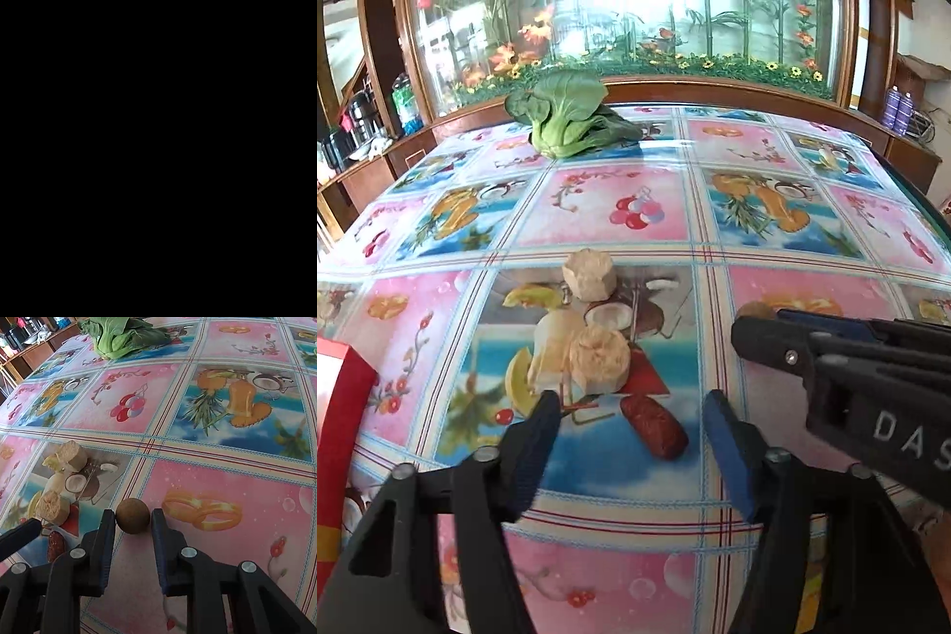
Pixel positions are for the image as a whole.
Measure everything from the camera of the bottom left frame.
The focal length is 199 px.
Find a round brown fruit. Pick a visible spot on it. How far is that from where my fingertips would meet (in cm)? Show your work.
Where the fingertips would meet: pixel (134, 518), depth ≈ 12.9 cm
Round brown fruit: pixel (132, 515), depth ≈ 11.8 cm
Ahead = object depth - fingertip depth = 11.8 - 12.9 = -1.1 cm
Right of the fingertips ≈ -0.1 cm
Down from the fingertips ≈ -0.5 cm
Straight-line distance = √(ahead² + right² + down²) = √((-1.1)² + (-0.1)² + (-0.5)²) = 1.2 cm
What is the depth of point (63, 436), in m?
0.222
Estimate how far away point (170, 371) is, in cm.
21.9
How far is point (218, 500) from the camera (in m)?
0.118
